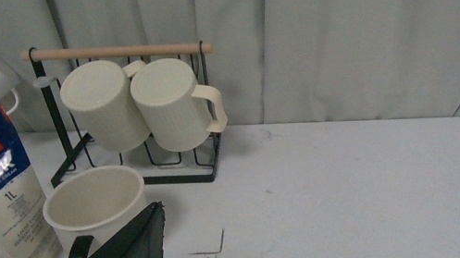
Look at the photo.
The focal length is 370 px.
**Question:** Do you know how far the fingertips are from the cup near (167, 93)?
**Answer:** 340 millimetres.

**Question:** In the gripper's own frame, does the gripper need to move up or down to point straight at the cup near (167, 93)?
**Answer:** Down.

